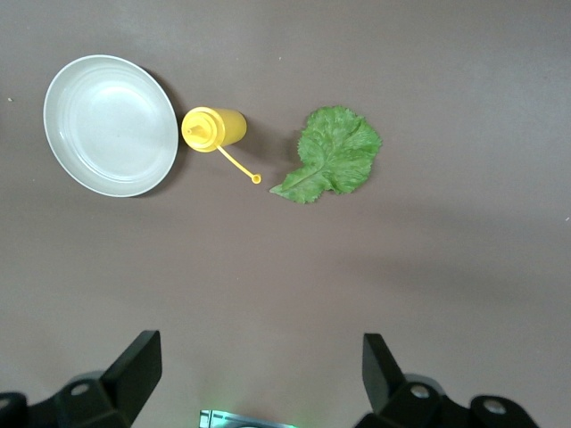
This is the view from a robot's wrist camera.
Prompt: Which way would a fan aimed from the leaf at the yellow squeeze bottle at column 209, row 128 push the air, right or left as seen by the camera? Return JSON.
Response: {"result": "left"}

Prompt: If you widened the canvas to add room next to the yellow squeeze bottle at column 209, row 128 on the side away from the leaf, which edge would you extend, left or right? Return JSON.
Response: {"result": "left"}

